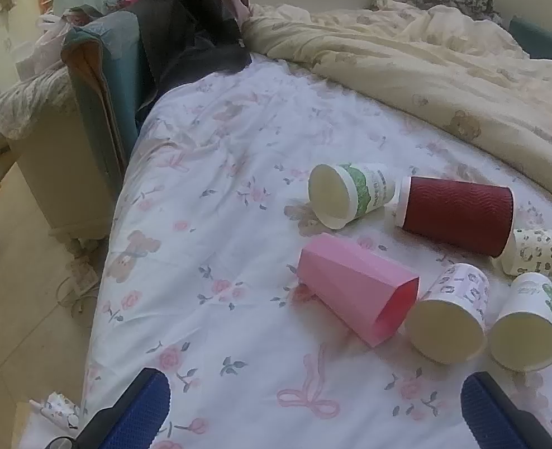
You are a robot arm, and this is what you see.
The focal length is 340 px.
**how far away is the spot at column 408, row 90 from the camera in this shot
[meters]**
approximately 0.573 meters

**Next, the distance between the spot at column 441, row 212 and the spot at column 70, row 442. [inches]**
approximately 14.1 inches

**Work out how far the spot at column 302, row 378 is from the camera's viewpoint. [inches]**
approximately 9.7 inches

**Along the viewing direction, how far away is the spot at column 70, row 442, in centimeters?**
approximately 6.3 centimeters

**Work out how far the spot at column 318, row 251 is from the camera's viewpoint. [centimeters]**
approximately 29.3 centimeters

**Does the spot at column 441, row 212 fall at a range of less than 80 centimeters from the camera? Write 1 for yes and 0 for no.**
1

